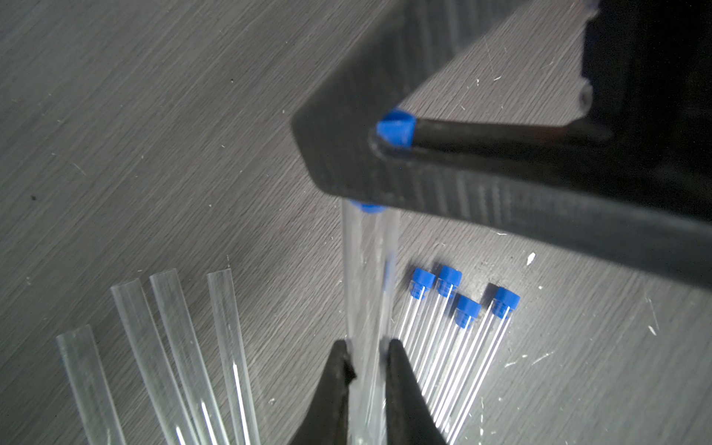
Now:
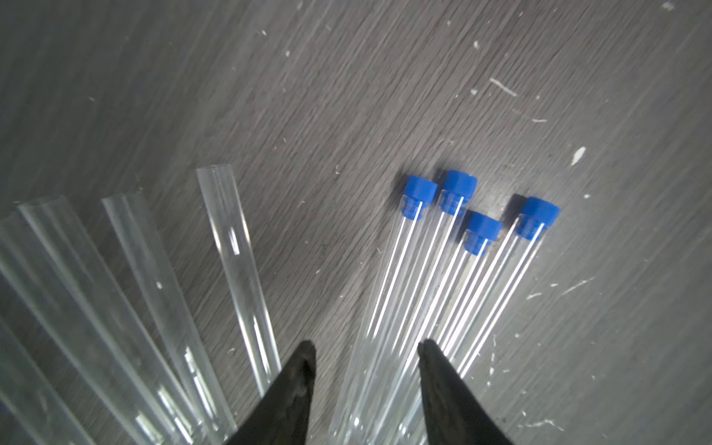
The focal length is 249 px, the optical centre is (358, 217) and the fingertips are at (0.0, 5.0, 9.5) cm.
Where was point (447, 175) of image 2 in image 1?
[441, 269]
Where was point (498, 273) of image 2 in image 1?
[481, 343]
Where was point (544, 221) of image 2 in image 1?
[509, 305]
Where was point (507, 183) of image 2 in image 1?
[483, 275]
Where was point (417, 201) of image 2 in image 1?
[421, 286]
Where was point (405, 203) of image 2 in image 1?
[412, 286]
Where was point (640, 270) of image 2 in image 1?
[588, 347]
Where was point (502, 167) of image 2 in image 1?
[479, 264]
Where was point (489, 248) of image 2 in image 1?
[473, 323]
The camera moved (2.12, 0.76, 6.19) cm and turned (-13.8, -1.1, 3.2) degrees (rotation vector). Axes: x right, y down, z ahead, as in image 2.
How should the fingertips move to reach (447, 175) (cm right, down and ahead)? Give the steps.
In image 1: (441, 269)
Lens distortion: small, but non-square pixels can throw off triangulation
Depth by eye ≈ 13.1 cm
Right of the camera ≈ 4.7 cm
Down from the camera ≈ -2.0 cm
From the fingertips = (right, down, depth) - fingertips = (4.7, -2.0, 13.1) - (0.0, 5.0, 9.5) = (4.7, -7.0, 3.6) cm
Would the fingertips close on that exact spot? no
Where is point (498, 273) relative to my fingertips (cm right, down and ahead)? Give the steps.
In image 1: (481, 343)
Lens distortion: small
Corrected for the turn = (481, 343) rotated by (13.8, 1.1, -3.2) degrees = (481, 269)
Shift in x = 481 - 498 = -17 px
Pixels from centre = 481 - 358 = 123 px
Depth = (focal length * move right - pixels from centre * move ahead) / shift = (249 * 2.12 - 123 * 6.19) / (-17) = (527.88 - 761.37) / (-17) = -233.49 / (-17) = 13.7 cm
Right of the camera ≈ 7.7 cm
Down from the camera ≈ 2.9 cm
From the fingertips = (right, down, depth) - fingertips = (7.7, 2.9, 13.7) - (0.0, 5.0, 9.5) = (7.7, -2.1, 4.2) cm
Would the fingertips close on that exact spot? no
